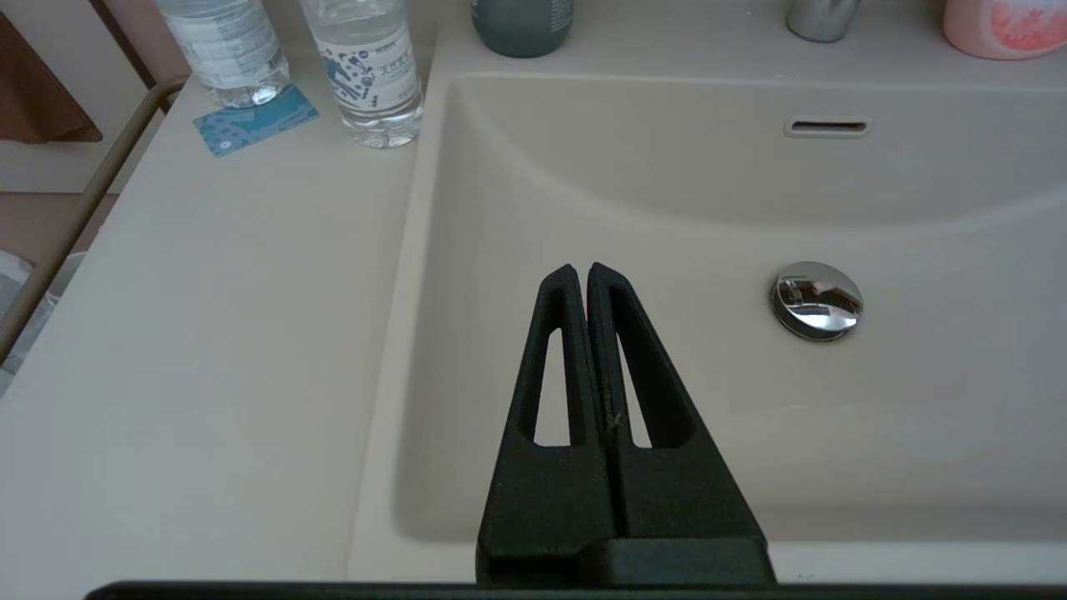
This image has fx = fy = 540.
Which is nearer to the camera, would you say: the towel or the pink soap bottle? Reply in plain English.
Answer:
The pink soap bottle is the nearer one.
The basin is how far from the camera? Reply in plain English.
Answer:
44.8 cm from the camera.
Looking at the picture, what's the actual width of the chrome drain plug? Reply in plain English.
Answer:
About 6.7 cm.
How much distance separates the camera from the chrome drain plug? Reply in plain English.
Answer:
Roughly 42.3 cm.
